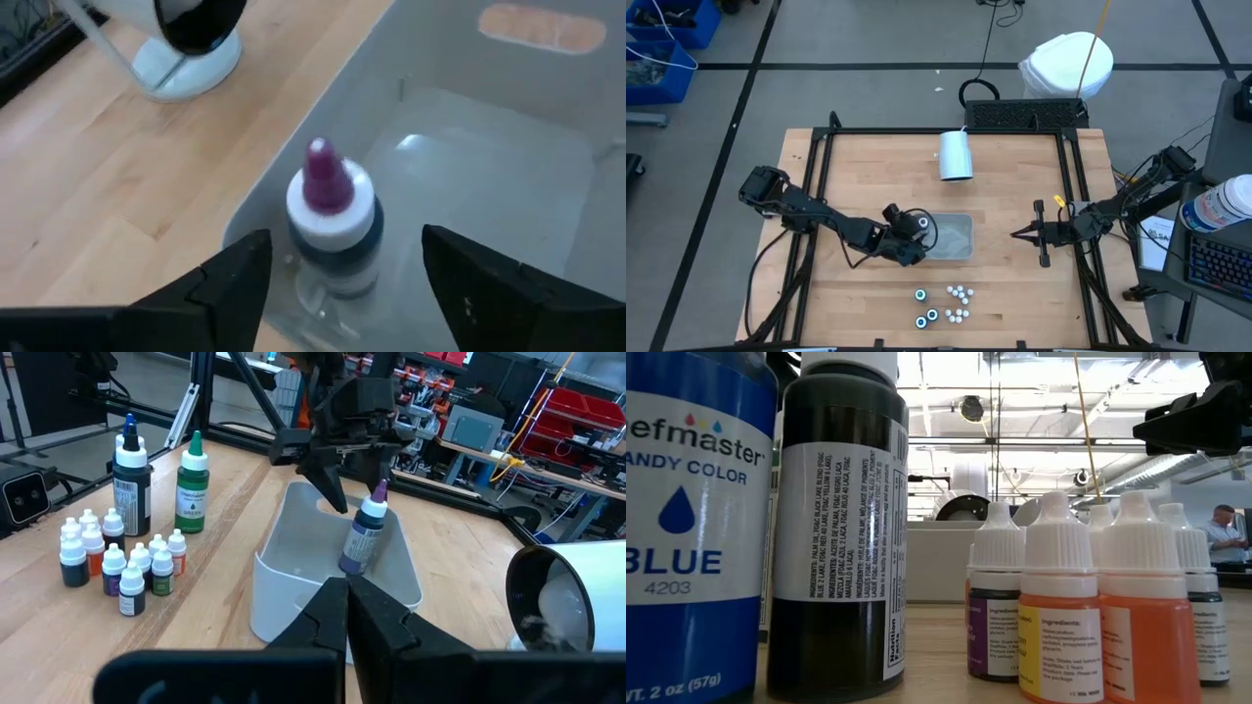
I need to move sideways to line up with the purple-tipped bottle at [330, 220], and the move is 0.5 cm left.
Seen from the wrist camera, the purple-tipped bottle at [330, 220] sits off the gripper axis vertically, at 1.2 cm up.
